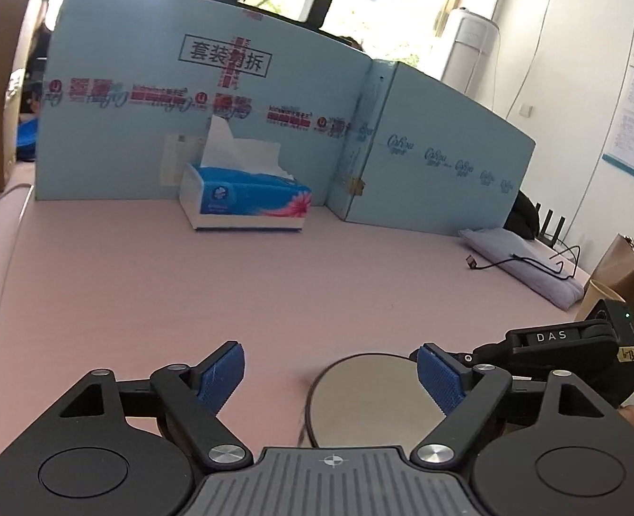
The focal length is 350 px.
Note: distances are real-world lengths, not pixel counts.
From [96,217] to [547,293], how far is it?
73.9cm

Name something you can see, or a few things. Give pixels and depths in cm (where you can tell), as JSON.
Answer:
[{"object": "pink table", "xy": [239, 291], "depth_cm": 33.2}, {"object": "bowl", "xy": [372, 400]}, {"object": "blue cardboard screen", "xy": [262, 105], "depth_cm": 48.0}, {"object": "tissue box", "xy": [247, 203], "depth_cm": 42.7}]

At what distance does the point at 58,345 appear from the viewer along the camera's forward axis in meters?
0.197

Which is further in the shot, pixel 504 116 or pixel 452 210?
pixel 504 116

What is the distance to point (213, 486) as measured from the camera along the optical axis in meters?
0.049

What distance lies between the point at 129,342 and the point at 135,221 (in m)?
0.207

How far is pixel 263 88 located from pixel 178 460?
50.1 cm

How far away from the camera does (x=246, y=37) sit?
411 mm

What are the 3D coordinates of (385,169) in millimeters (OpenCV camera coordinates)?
(115, -149, 575)

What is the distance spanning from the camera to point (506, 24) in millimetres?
1971

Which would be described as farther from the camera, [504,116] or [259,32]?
[504,116]

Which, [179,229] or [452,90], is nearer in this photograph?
[179,229]

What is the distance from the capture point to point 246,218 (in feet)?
1.428

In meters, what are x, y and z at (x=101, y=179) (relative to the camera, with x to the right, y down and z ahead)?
(-0.287, -0.104, 0.398)

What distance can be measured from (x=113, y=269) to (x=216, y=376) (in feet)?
0.811

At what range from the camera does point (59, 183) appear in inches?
14.34

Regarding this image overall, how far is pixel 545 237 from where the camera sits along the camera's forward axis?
1668 millimetres

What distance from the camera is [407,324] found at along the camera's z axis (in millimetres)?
364
